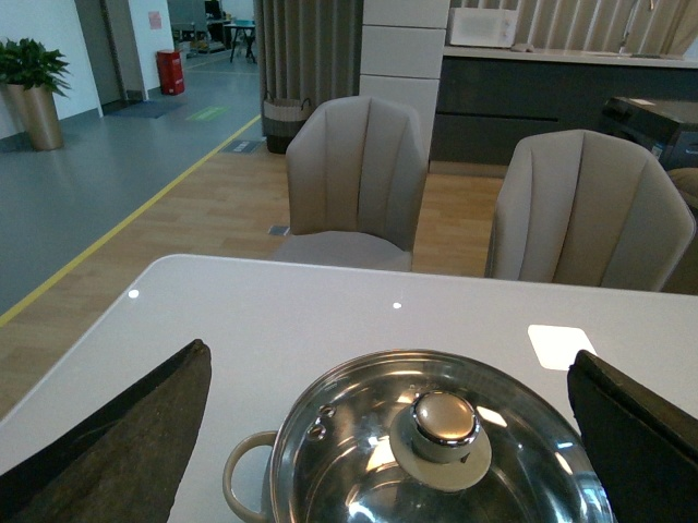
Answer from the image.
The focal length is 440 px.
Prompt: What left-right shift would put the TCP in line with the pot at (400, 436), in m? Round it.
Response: right: 0.03 m

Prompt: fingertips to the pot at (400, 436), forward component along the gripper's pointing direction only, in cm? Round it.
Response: around 12 cm

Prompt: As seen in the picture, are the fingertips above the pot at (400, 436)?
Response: yes

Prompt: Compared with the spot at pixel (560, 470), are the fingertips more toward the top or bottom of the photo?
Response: top

